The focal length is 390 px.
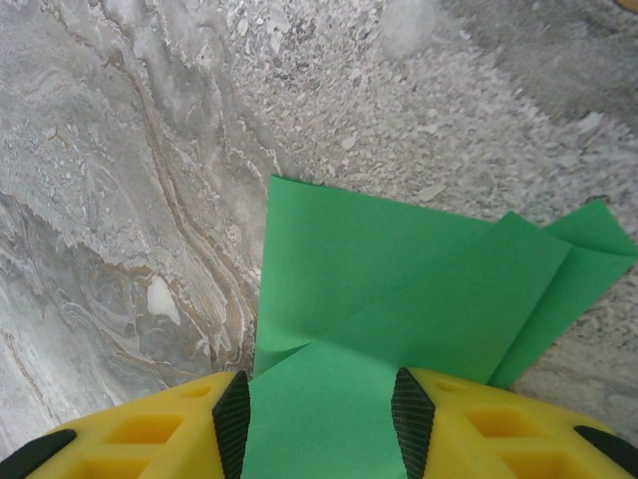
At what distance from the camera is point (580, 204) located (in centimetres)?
6.7

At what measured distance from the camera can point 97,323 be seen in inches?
7.48

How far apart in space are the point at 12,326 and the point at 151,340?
185mm

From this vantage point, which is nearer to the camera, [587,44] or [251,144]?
[587,44]

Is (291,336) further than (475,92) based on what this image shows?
Yes

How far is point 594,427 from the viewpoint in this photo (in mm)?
62

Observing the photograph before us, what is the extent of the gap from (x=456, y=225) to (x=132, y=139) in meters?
0.123

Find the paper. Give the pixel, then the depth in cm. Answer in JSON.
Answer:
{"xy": [399, 269], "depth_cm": 8.8}

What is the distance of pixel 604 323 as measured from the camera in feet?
0.224

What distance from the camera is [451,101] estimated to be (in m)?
0.077

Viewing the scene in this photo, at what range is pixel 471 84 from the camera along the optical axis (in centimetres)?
7.4

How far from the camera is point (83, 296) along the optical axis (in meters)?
0.195

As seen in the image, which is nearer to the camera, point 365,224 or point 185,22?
point 365,224

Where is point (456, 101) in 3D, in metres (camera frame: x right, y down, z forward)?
(0.027, -0.027, 0.076)

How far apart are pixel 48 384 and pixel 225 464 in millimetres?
241

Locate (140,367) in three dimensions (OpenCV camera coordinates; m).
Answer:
(-0.080, 0.057, 0.172)

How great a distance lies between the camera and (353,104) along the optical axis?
89 millimetres

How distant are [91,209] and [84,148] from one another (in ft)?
0.087
